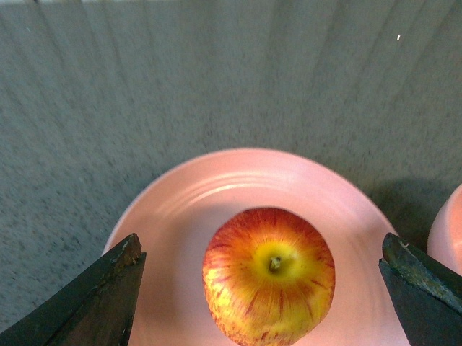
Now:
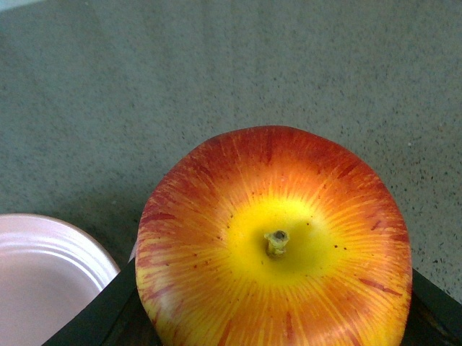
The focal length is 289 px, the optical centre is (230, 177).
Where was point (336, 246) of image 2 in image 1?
moved
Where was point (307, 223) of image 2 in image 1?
moved
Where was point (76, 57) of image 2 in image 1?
[297, 49]
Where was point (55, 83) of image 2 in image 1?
[282, 65]
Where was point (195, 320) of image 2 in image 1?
moved
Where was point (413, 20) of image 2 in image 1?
out of view
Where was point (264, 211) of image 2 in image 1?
moved
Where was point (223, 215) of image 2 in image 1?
moved
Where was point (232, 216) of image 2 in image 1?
moved
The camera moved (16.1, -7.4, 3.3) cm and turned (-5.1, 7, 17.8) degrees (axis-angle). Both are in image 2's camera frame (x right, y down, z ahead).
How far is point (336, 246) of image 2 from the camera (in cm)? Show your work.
In image 1: it moved, so can't triangulate
Depth ≈ 6.6 cm
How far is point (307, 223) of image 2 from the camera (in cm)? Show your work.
In image 1: it moved, so can't triangulate
Depth ≈ 6.8 cm
